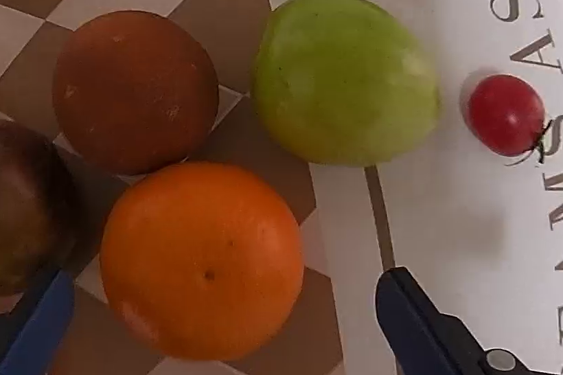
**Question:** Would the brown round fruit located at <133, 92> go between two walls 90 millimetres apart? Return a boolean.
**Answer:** true

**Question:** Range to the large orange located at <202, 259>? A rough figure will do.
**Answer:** 112 millimetres

